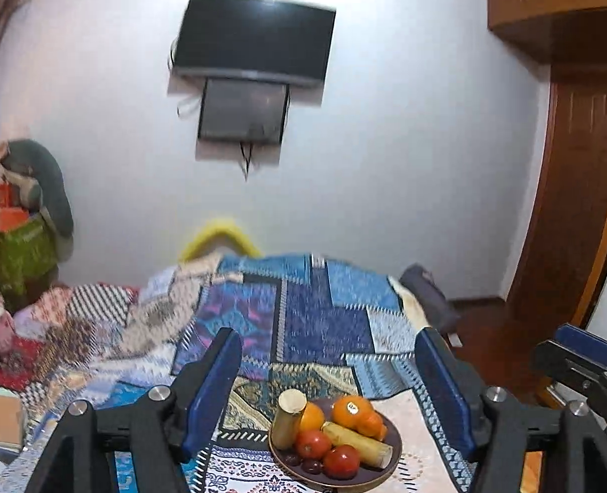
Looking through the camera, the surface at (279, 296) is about 2 ft away.
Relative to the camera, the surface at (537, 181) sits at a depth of 6 ft.
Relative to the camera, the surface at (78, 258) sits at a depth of 5 ft.
